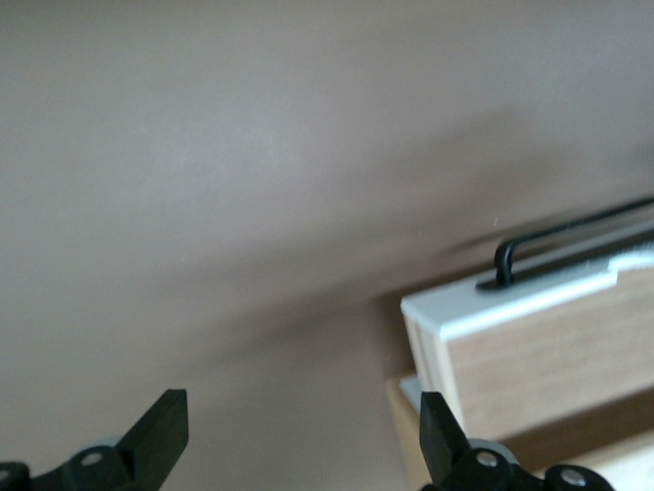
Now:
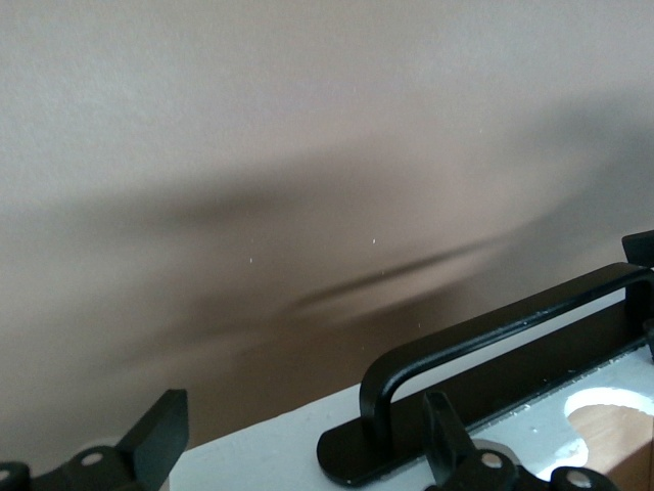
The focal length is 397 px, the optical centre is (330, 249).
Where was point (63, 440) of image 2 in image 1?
[319, 332]
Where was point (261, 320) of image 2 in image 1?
[426, 269]
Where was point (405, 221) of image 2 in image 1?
[519, 205]
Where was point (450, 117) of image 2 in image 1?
[547, 133]
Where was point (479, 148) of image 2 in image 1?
[572, 153]
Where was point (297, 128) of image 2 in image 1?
[447, 150]
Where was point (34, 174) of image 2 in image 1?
[316, 183]
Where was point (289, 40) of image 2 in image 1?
[442, 100]
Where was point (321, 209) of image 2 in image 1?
[462, 198]
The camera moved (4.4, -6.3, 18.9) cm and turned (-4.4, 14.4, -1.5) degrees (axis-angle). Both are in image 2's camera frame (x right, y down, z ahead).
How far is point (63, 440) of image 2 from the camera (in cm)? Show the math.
In image 1: (319, 332)
Lens distortion: small
With the camera's turn undone = (319, 332) rotated by (4.4, -14.4, 1.5) degrees = (215, 301)
Shift in x = 215 - 63 = 152 px
Pixels from centre = 215 - 330 = -115 px
Depth = (focal length × move right - pixels from centre × move ahead) / shift = (397 × 4.4 - (-115) × 18.9) / 152 = (1746.8 - (-2173.5)) / 152 = 3920.3 / 152 = 25.8 cm
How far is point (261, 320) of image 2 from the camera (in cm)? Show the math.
In image 1: (426, 269)
Lens distortion: small
With the camera's turn undone = (426, 269) rotated by (4.4, -14.4, 1.5) degrees = (324, 239)
Shift in y = 239 - 320 = -81 px
Pixels from centre = 239 - 249 = -10 px
Depth = (focal length × move down - pixels from centre × move ahead) / shift = (397 × (-6.3) - (-10) × 18.9) / (-81) = (-2501.1 - (-189)) / (-81) = -2312.1 / (-81) = 28.5 cm
